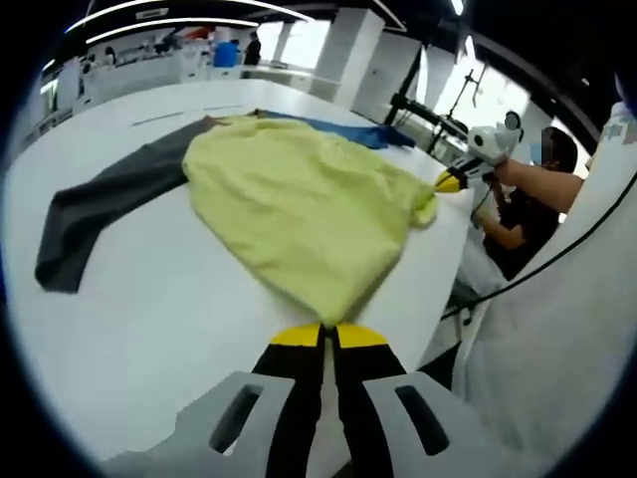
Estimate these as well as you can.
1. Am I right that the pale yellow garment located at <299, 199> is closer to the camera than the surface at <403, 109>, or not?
yes
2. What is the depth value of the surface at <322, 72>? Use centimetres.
Roughly 338.7 centimetres from the viewpoint.
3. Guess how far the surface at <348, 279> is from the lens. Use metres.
Its depth is about 0.146 metres.
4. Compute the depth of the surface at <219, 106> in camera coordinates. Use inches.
About 15.6 inches from the camera.
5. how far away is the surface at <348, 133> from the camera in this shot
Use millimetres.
The depth is 448 millimetres.
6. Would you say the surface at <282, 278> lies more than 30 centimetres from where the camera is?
no
